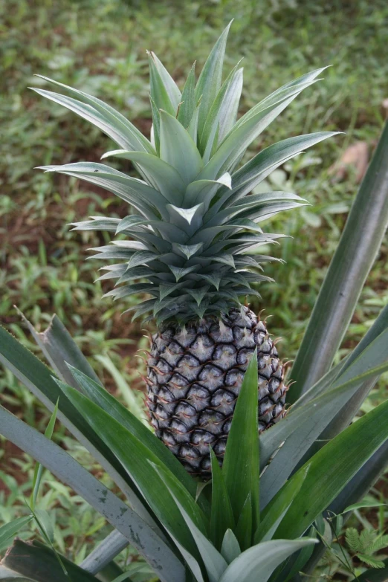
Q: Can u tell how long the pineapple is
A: 14.8 inches.
